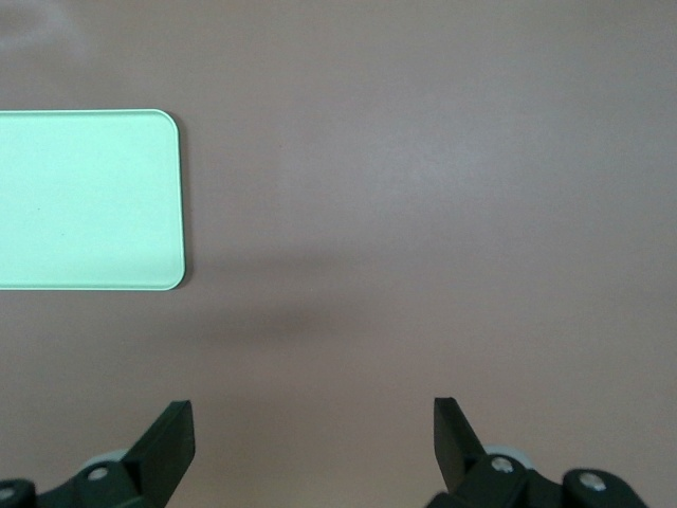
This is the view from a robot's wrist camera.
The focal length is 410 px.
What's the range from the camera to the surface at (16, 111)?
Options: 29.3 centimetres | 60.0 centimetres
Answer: 60.0 centimetres
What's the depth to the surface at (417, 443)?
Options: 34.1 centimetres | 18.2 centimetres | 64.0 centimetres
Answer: 64.0 centimetres
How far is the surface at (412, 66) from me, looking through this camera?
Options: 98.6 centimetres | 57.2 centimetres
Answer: 57.2 centimetres
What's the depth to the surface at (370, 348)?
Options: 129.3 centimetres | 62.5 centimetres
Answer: 62.5 centimetres
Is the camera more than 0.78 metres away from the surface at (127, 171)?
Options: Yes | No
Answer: No
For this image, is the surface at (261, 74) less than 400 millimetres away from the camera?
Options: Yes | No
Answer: No
